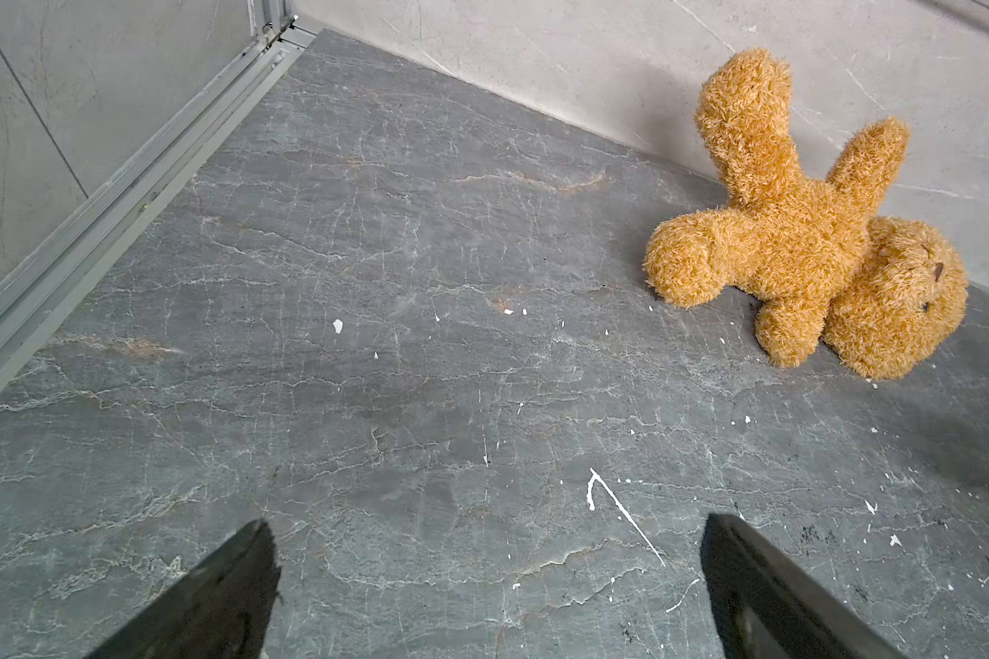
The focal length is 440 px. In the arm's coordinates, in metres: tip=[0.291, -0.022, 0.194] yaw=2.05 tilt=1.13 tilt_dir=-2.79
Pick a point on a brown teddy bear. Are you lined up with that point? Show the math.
Brown teddy bear: pixel (807, 247)
Where the gripper would land if lowered straight down: (407, 611)
Error right in the image: about 0.312 m
Error up in the image: about 0.249 m
Image right, in the arm's axes = (cos(yaw), sin(yaw)) = (cos(2.05), sin(2.05)) = (-0.461, 0.887)
Image up, in the arm's axes = (-sin(yaw), cos(yaw)) = (-0.887, -0.461)
Move = error right * image right + error up * image up = 0.312 * (-0.461, 0.887) + 0.249 * (-0.887, -0.461) = (-0.365, 0.162) m
Target = tip + move = (0.291, -0.022) + (-0.365, 0.162) = (-0.074, 0.140) m
Length of the move = sqrt((-0.365)^2 + 0.162^2) = 0.399 m
Lined up (within 0.02 m)? 0.399 >= 0.02, so no
